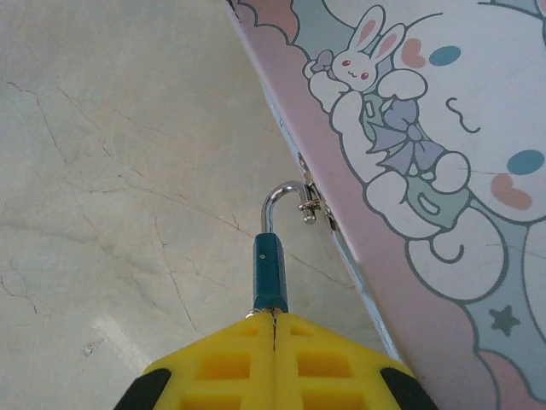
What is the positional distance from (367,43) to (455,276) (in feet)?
0.20

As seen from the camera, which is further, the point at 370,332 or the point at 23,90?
the point at 23,90

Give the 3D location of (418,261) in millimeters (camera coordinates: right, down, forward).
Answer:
(32, 12, 71)

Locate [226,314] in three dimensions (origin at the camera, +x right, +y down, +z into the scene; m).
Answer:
(-0.020, 0.050, 0.154)

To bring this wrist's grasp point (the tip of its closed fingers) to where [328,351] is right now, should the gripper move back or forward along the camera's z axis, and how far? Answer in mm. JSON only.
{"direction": "back", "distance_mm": 21}

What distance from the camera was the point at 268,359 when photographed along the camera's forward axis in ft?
0.22

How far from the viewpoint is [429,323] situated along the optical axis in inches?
2.67

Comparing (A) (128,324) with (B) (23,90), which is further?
(B) (23,90)

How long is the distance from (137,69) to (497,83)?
0.19 m

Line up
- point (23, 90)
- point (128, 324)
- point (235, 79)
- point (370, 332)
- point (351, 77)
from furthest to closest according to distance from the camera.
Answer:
point (23, 90) > point (235, 79) > point (128, 324) > point (370, 332) > point (351, 77)

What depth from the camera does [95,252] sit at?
175mm

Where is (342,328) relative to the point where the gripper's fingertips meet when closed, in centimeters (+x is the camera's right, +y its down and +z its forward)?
(3.0, 1.7, 5.0)

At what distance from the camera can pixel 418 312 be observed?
6.9 cm

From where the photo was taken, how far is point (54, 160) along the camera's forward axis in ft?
0.65

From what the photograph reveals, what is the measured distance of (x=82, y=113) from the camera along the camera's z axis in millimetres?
203

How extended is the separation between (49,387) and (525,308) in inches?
7.61

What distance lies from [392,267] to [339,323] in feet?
0.26

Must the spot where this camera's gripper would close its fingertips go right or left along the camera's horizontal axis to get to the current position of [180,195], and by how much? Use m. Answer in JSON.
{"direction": "left", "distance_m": 0.048}

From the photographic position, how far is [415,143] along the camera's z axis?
0.249 feet

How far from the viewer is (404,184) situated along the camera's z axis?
75mm

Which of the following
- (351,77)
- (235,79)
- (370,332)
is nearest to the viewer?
(351,77)

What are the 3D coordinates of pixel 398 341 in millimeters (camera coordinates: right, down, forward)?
(27, 28, 69)

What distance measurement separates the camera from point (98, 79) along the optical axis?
0.684 feet

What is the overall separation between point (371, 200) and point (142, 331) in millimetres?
132

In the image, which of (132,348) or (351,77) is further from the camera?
(132,348)

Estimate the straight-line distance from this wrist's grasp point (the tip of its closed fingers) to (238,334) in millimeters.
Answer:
17

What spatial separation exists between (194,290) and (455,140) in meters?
0.13
